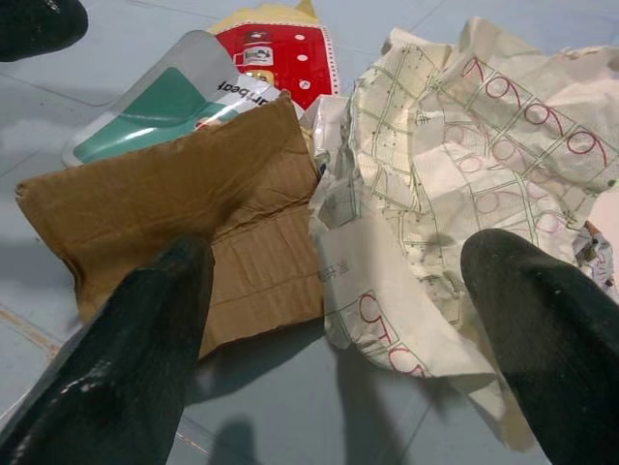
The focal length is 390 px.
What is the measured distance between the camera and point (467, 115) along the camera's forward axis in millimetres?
140

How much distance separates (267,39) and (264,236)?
4.68 inches

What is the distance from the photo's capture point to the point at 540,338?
7.0 centimetres

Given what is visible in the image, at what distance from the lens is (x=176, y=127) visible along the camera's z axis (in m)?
0.163

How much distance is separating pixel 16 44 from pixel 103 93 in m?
0.104

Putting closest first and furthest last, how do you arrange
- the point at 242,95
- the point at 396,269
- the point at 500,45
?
the point at 396,269
the point at 500,45
the point at 242,95

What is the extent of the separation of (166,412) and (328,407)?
0.068 metres

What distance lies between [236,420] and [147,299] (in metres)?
0.073

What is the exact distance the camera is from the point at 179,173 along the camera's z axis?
152 millimetres

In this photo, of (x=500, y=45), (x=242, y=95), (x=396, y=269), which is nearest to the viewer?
(x=396, y=269)

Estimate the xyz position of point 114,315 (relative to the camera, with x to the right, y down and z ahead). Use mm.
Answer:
(-31, 14, 63)

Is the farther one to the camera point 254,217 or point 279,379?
point 254,217

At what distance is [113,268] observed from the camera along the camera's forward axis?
0.149 metres

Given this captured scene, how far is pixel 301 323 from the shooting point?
0.440 ft

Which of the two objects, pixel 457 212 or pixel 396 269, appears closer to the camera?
pixel 396 269

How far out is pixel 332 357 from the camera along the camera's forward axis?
13.2cm

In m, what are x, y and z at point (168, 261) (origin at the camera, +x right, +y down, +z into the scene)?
(-0.029, 0.007, 0.081)

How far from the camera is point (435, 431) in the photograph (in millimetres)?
119

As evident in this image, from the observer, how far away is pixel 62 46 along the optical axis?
128 millimetres

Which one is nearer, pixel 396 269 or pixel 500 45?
pixel 396 269

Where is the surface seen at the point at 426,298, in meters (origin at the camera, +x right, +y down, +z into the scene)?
(0.030, 0.018, 0.102)

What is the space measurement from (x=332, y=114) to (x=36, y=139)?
0.155 m

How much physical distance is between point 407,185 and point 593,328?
3.25 inches
